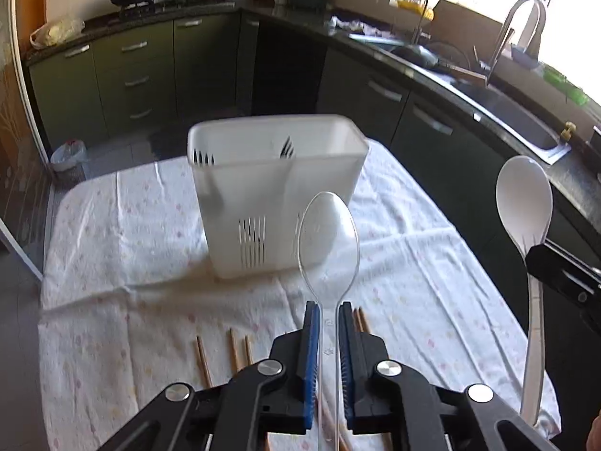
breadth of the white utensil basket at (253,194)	14 centimetres
